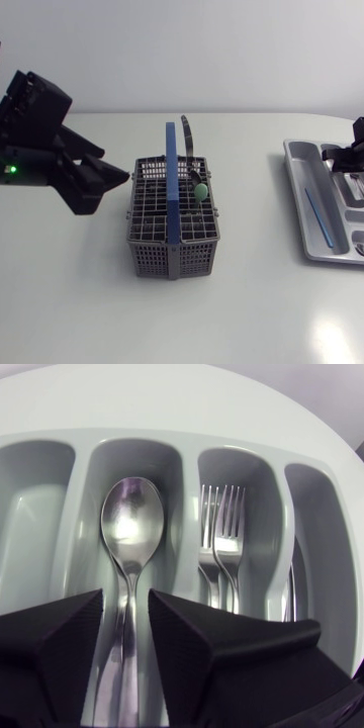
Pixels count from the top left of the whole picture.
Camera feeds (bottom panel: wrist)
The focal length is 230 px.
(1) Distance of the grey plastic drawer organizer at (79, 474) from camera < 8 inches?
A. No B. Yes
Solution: B
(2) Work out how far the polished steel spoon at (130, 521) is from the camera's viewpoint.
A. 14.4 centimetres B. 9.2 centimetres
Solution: A
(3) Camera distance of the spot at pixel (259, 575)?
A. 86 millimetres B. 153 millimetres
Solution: B
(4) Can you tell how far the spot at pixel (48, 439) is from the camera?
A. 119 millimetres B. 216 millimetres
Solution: A
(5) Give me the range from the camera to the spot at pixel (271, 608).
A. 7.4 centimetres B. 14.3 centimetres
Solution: B
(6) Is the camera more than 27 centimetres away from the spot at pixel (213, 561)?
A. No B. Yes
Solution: A
